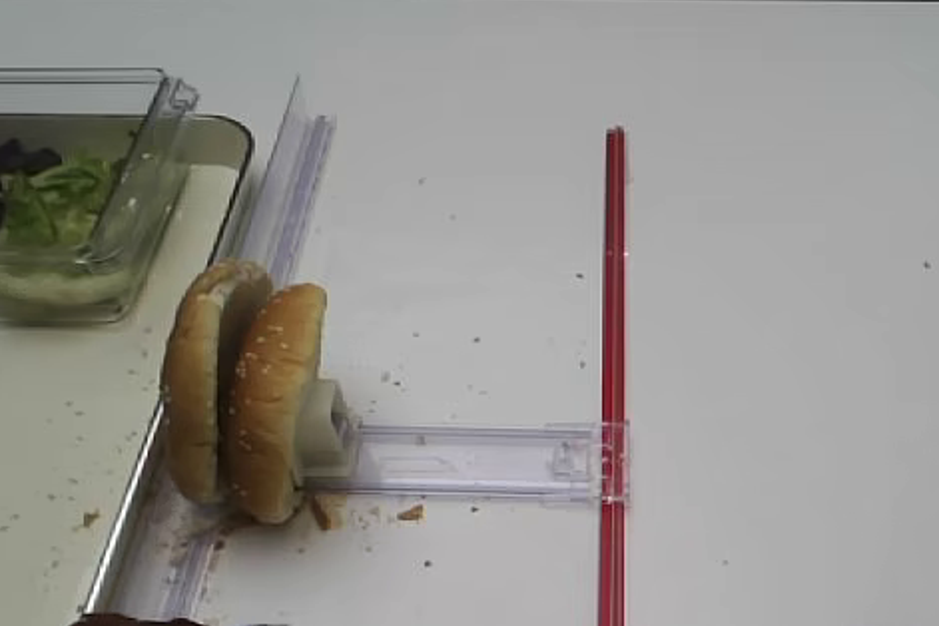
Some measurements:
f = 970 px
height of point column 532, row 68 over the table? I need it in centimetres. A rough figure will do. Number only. 0
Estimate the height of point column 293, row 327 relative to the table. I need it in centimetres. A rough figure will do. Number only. 8
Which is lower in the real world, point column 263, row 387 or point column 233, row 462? point column 233, row 462
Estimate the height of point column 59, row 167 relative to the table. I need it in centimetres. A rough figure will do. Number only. 2
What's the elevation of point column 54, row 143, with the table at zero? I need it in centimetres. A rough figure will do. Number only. 2
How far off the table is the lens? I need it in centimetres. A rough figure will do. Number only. 34
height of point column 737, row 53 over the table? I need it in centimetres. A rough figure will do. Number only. 0
